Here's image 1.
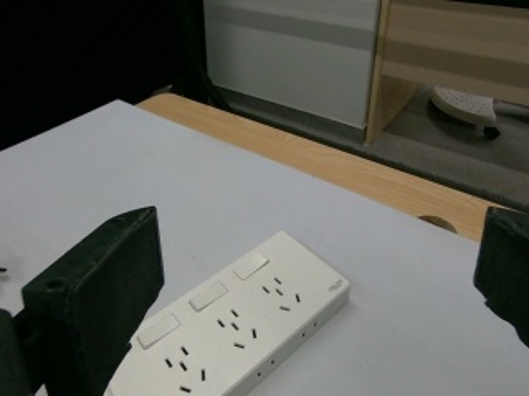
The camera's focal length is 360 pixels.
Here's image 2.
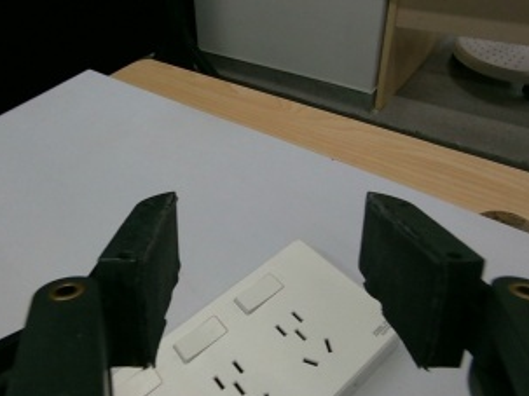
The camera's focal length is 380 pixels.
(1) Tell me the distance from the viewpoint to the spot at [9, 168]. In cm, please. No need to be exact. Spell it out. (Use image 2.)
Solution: Thirty-eight centimetres
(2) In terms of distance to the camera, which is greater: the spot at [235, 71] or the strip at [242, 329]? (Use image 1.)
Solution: The spot at [235, 71]
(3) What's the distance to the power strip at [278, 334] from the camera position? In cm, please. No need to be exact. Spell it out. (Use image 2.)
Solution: Twenty-one centimetres
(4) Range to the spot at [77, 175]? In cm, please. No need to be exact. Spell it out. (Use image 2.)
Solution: Thirty-seven centimetres
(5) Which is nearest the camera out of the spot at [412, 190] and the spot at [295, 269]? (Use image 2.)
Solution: The spot at [295, 269]
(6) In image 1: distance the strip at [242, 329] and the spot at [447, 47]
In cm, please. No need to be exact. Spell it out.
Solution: One hundred thirty-three centimetres
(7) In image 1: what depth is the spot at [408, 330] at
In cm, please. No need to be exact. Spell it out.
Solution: Twenty-eight centimetres
